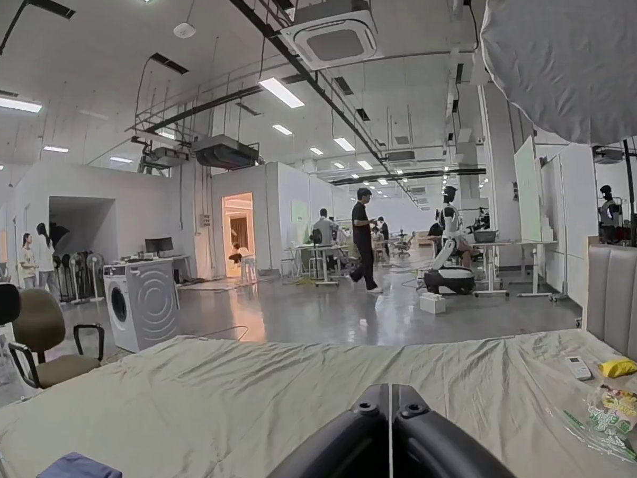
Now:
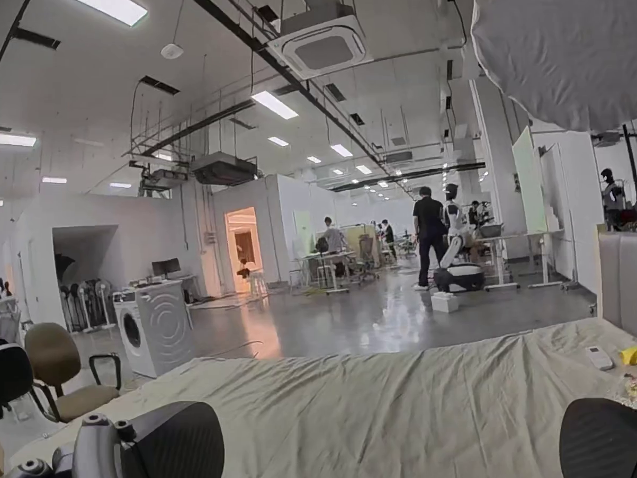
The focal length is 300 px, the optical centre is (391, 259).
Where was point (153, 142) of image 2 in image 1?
[158, 119]
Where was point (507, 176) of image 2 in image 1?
[506, 184]
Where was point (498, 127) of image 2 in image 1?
[502, 134]
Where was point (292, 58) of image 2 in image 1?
[303, 47]
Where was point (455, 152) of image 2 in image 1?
[457, 156]
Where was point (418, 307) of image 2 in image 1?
[406, 306]
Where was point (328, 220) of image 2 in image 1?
[324, 211]
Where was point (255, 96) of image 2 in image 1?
[263, 82]
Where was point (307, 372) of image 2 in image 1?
[287, 357]
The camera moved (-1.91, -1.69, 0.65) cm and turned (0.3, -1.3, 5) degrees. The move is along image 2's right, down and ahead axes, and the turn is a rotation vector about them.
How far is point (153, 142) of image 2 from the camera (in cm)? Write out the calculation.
Same point in image 1: (158, 119)
Lens distortion: too large to triangulate
Depth: about 605.0 cm
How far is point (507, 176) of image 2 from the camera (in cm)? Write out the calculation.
Same point in image 1: (506, 184)
Lens distortion: too large to triangulate
Depth: about 555.0 cm
